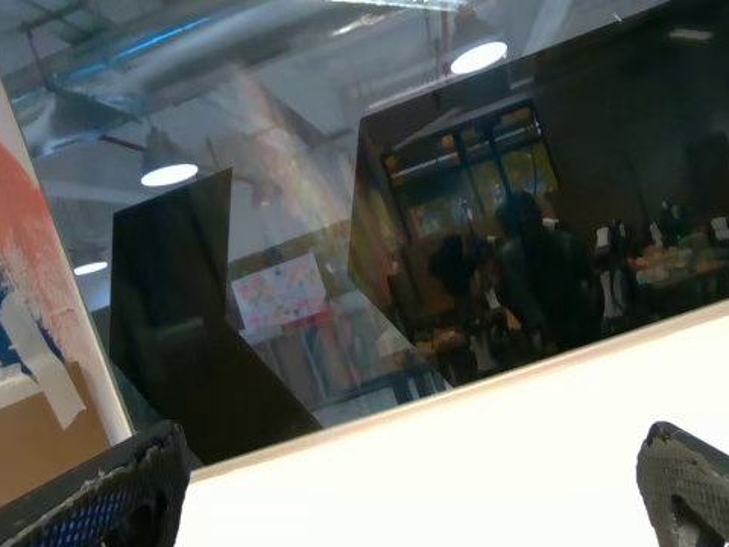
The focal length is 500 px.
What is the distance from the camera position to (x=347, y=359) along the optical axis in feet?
2.33

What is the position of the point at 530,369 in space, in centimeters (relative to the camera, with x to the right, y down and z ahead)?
(23.1, 13.4, 66.7)

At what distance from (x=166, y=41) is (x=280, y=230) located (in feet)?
0.95

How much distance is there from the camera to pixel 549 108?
2.019ft

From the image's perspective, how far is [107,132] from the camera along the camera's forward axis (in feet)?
2.33

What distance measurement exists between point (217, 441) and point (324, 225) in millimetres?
368

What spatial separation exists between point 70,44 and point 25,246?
280 millimetres

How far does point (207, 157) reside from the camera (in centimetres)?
69.5

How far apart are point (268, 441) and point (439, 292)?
1.125ft

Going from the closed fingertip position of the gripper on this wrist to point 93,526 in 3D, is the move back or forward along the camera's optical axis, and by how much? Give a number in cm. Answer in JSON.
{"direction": "back", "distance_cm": 1.9}

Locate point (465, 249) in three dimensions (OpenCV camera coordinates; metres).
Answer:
(0.138, -0.032, 0.661)

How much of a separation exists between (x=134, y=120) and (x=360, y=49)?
325 mm

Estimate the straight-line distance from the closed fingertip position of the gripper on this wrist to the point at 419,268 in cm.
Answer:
58.5

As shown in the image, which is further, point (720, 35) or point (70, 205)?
point (70, 205)

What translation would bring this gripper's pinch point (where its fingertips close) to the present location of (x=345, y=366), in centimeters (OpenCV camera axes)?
(-3.3, 10.0, 61.8)

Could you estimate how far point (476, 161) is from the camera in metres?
0.64

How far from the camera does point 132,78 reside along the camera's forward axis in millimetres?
693

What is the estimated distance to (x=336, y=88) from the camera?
65.3 cm

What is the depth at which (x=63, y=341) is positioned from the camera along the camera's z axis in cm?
71.4

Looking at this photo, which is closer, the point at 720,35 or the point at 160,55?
the point at 720,35

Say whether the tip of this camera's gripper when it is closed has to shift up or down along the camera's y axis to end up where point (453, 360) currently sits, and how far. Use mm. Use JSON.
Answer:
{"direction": "down", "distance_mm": 89}

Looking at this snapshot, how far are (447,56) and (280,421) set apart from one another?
22.05 inches

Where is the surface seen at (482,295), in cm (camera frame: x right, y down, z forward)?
(16.2, 3.0, 66.7)

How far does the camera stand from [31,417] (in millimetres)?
645
